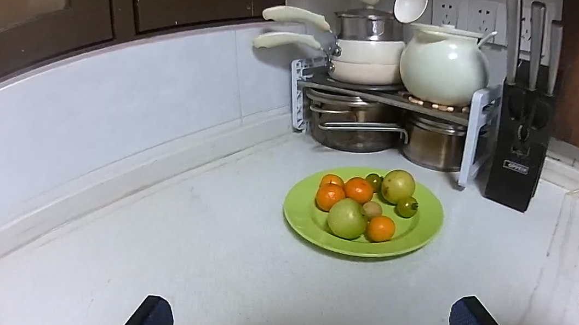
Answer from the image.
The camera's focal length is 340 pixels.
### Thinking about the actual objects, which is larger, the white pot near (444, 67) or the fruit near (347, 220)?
the white pot

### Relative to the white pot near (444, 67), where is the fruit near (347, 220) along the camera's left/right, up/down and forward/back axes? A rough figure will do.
0.16 m left, 0.23 m down and 0.06 m back

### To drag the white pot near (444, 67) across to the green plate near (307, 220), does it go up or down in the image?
down

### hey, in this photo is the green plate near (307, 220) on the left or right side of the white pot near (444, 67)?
left

